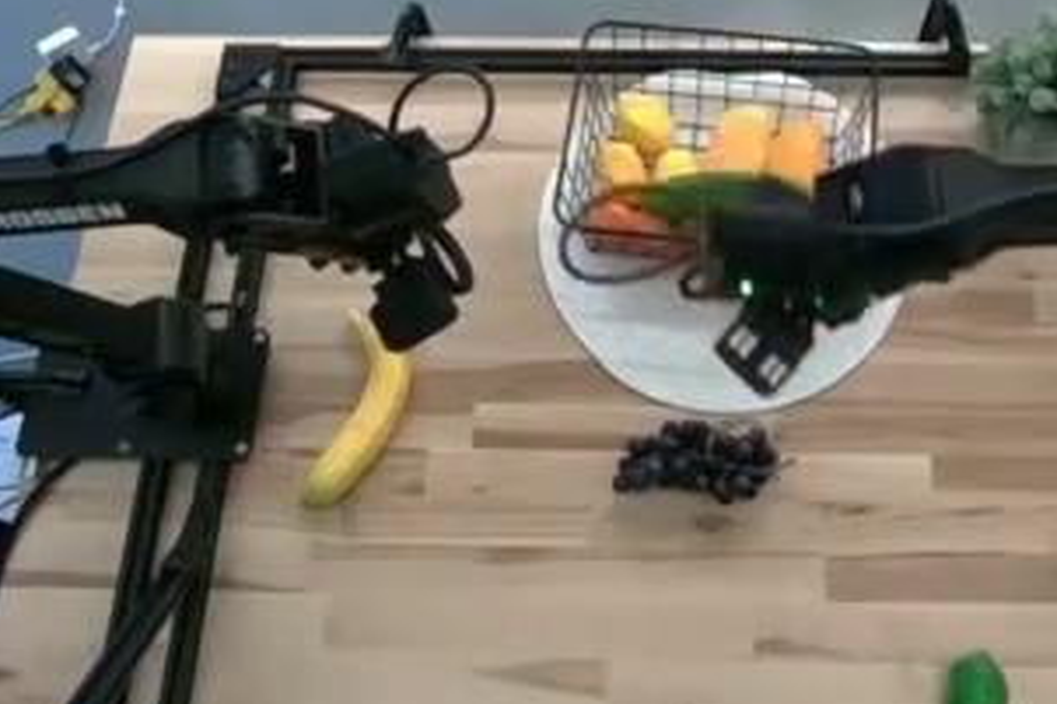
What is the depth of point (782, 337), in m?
0.790
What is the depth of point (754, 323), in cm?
78.8
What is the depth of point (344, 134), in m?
0.867
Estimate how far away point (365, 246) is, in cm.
81.2
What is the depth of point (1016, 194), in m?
0.645
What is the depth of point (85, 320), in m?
0.848
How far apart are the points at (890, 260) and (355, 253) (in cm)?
39.2
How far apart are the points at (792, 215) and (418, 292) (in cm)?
31.1
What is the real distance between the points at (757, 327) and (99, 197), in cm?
43.2
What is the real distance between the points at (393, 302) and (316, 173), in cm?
14.9
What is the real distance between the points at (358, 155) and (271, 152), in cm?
5.4
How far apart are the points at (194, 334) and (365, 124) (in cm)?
23.5
